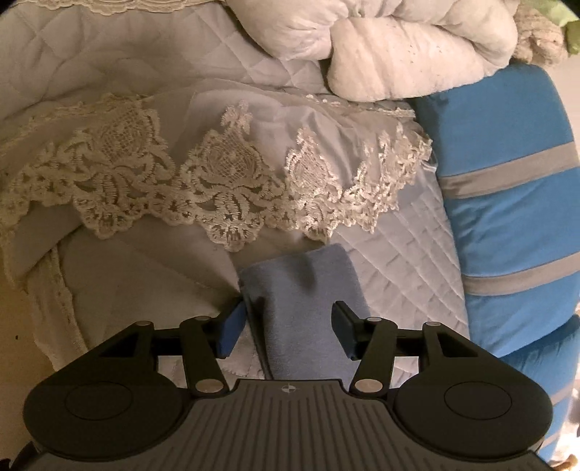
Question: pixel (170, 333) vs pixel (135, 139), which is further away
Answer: Pixel (135, 139)

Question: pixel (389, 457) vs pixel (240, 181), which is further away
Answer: Pixel (240, 181)

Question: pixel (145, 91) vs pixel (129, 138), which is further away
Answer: Pixel (145, 91)

